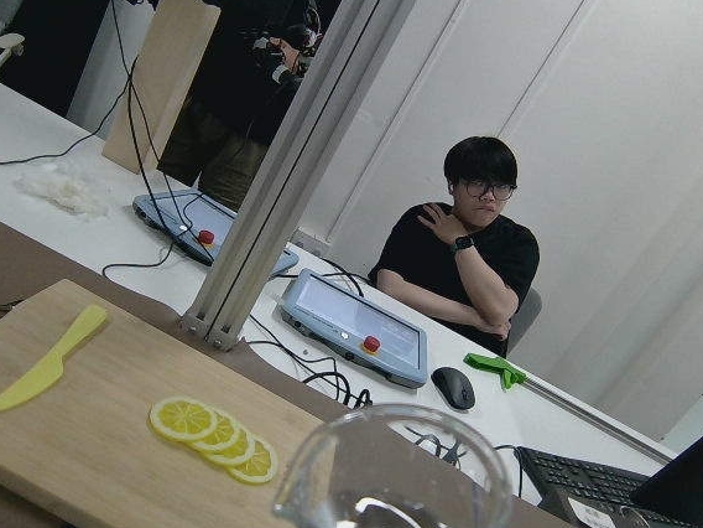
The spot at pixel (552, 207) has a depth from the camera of 2.499 m.
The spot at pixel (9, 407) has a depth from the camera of 0.435 m.
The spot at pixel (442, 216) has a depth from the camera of 1.669 m.
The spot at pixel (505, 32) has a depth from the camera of 2.285 m.
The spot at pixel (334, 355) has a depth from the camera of 1.013 m.
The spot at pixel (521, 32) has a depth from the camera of 2.281 m.
